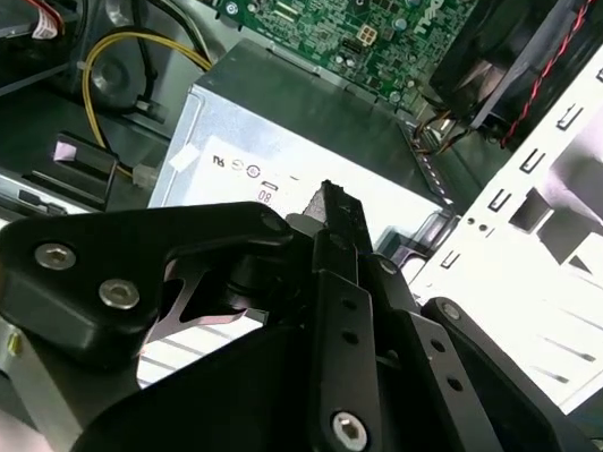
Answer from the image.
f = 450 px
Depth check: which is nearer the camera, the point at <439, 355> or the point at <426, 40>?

The point at <439, 355>

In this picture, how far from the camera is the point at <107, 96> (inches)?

Roughly 14 in

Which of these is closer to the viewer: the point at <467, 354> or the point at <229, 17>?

The point at <467, 354>

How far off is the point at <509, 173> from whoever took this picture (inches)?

Roughly 8 in

